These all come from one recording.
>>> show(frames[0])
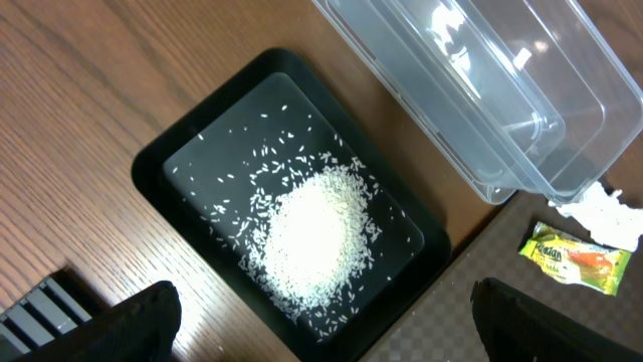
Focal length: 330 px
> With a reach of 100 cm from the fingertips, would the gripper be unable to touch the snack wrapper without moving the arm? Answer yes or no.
No
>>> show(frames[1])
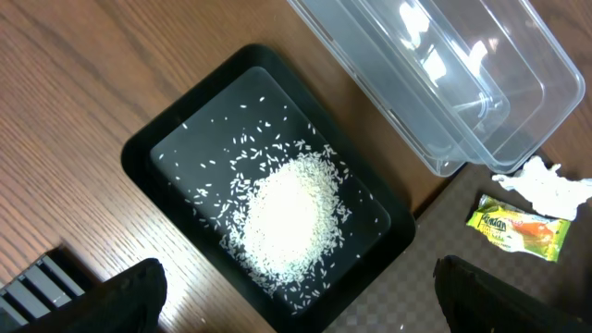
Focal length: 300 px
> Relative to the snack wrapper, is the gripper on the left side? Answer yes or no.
Yes
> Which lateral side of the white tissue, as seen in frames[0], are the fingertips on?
left
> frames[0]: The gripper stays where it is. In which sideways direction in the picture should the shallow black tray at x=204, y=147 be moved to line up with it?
right
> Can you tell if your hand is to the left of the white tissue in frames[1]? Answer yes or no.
Yes
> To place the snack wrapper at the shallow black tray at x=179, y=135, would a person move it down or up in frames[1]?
up
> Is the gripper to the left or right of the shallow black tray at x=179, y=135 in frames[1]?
right
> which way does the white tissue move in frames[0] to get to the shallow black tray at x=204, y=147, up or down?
up
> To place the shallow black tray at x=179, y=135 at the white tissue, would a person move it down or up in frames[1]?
down
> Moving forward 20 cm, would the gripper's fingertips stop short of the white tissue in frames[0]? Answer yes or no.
Yes
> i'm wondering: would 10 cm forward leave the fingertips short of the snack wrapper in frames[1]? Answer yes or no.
Yes
